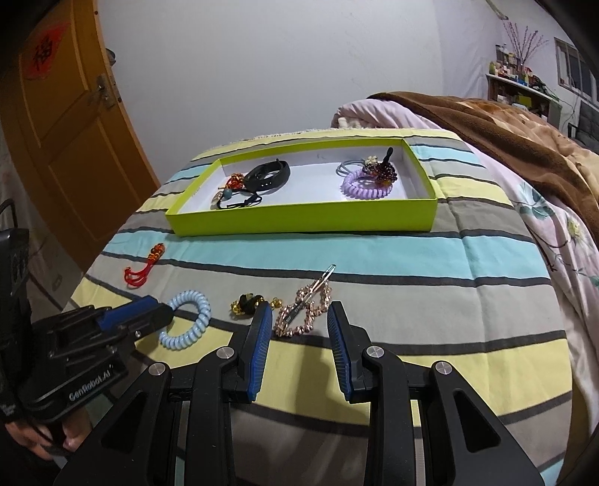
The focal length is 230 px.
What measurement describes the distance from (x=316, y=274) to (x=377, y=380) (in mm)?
114

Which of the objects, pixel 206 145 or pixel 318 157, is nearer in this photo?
pixel 318 157

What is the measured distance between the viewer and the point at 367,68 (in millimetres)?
1020

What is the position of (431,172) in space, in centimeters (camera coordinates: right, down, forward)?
(16.7, -9.8, 23.9)

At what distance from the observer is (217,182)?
32.7 centimetres

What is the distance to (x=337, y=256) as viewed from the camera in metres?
0.181

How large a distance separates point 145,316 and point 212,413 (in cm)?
12.4

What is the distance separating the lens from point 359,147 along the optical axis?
27.7 cm

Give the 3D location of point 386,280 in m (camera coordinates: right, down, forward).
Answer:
(0.064, 0.021, 0.156)

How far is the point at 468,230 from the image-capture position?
6.48 inches

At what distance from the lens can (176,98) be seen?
0.918 metres

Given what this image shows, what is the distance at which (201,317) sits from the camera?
0.508ft

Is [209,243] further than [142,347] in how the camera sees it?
Yes

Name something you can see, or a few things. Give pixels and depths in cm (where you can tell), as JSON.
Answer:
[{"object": "green box", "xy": [300, 221], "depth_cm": 19.7}, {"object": "rose-gold hair clip", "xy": [294, 311], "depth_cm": 15.2}, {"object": "red knotted bracelet", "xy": [153, 255]}, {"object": "light blue spiral hair tie", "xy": [187, 322]}, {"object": "orange door", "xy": [55, 131]}]

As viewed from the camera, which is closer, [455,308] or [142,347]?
[455,308]

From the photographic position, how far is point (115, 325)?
114mm

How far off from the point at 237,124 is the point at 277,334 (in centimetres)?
128.2

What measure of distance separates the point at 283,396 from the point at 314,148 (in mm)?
288
